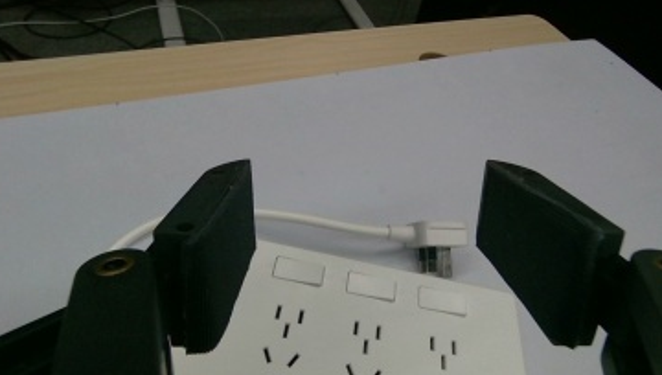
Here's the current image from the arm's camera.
Question: What's the depth of the spot at (541,363) in this frame?
Answer: 24.9 centimeters

Question: Tell me the distance from the camera to the spot at (324,164).
Answer: 32.5 centimeters

Question: Say the depth of the spot at (427,284).
Answer: 24.4 centimeters

Question: From where this photo was taken, how far away is the spot at (480,43)?
Answer: 52.1 centimeters

